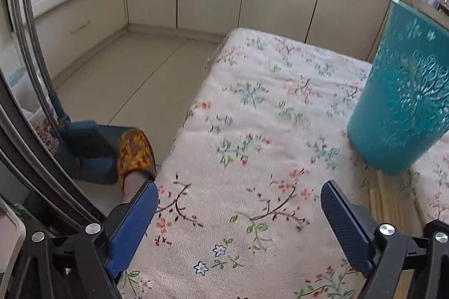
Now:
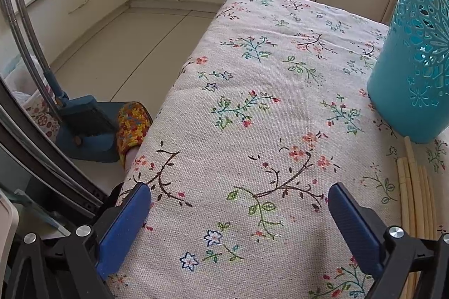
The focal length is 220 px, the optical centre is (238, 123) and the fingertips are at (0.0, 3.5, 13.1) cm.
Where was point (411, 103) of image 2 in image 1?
[382, 143]
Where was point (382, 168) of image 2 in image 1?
[355, 197]
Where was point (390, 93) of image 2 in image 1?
[366, 134]
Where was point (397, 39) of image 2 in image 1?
[373, 89]
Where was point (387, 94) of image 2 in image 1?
[363, 135]
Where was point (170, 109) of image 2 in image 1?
[182, 149]
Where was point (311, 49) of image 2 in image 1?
[299, 94]
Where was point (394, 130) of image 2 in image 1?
[369, 164]
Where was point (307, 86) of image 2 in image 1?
[294, 129]
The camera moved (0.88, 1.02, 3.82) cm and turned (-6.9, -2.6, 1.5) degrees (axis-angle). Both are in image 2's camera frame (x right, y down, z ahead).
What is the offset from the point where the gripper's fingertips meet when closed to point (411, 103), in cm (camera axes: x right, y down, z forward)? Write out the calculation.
In image 1: (382, 143)
Lens distortion: too large to triangulate
Depth ≈ 14.0 cm
Right of the camera ≈ 14.3 cm
Down from the camera ≈ -1.7 cm
Offset = (right, down, depth) − fingertips = (14.3, -1.7, 14.0) − (0.0, 3.5, 13.1) = (14.3, -5.2, 0.9) cm
Between the fingers? no
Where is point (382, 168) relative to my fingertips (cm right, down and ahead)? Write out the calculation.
In image 1: (355, 197)
Lens distortion: too large to triangulate
Depth ≈ 14.1 cm
Right of the camera ≈ 11.1 cm
Down from the camera ≈ 3.4 cm
Offset = (right, down, depth) − fingertips = (11.1, 3.4, 14.1) − (0.0, 3.5, 13.1) = (11.1, -0.1, 1.0) cm
Between the fingers? no
